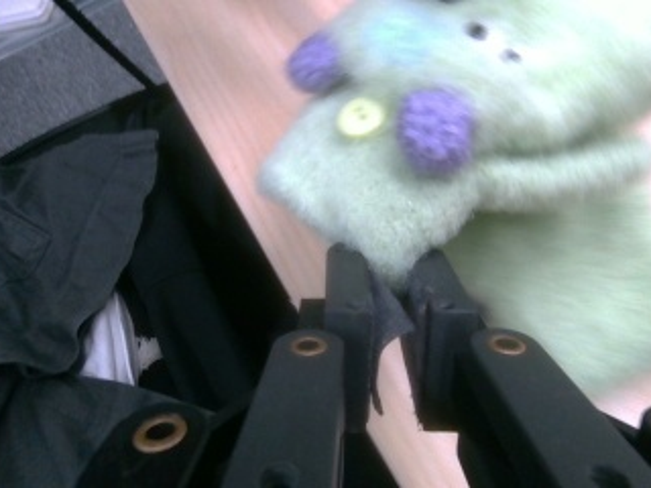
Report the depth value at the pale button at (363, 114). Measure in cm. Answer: 9.1 cm
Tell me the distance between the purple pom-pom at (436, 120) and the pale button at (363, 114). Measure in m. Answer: 0.017 m
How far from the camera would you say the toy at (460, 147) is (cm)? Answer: 8.1 cm
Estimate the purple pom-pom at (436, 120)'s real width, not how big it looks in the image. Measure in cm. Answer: 1.3 cm
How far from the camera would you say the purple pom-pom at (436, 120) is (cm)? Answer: 8.1 cm
